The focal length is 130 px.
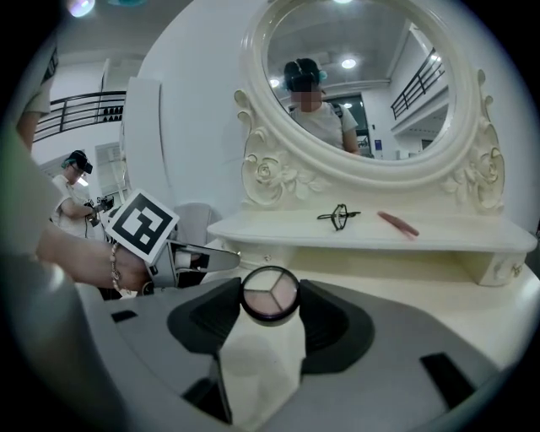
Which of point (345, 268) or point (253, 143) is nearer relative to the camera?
point (345, 268)

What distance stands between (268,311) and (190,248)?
13.1 cm

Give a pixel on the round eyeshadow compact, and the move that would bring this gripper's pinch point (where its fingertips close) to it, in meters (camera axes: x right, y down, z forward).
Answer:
(271,292), offset (0.007, 0.006, -0.016)

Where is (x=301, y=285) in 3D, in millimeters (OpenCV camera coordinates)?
(22, 52, 88)

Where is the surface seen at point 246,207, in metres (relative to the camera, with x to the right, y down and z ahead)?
(-0.071, -0.028, 0.358)

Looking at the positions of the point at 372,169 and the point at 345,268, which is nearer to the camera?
the point at 372,169

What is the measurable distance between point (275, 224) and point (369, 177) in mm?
190

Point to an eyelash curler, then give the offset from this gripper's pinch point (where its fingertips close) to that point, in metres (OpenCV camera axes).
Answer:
(339, 217), offset (0.107, -0.052, 0.069)

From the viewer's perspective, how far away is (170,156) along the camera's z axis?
599 millimetres

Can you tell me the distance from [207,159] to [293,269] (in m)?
0.489

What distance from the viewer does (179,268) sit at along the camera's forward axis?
0.470ft

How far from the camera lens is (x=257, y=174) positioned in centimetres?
28.7

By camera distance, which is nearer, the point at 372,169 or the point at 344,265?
the point at 372,169

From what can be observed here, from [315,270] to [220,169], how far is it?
0.430m

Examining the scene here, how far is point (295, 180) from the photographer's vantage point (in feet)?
0.880

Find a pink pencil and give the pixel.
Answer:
(396,222)

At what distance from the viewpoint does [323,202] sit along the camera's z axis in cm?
25.5

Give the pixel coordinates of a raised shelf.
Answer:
(438, 233)

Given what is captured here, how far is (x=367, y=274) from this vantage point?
0.590ft

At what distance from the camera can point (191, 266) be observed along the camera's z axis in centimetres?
15.6

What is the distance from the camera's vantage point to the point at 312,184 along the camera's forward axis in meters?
0.254
